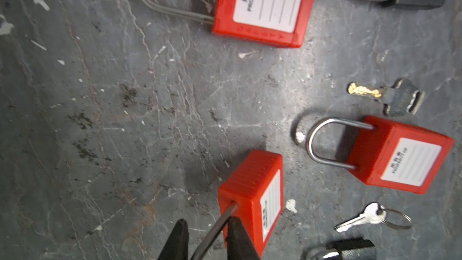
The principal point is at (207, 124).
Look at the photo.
Please determine the vector pointing from the gripper's fingertips to the key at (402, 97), with components in millimeters along the camera axes (x forward, y left, z up).
Answer: (39, -129, 62)
Relative to the gripper's fingertips, what are the x, y and z of the black padlock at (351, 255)? Camera axes x forward, y left, z up; units millimeters.
Answer: (62, -112, -49)
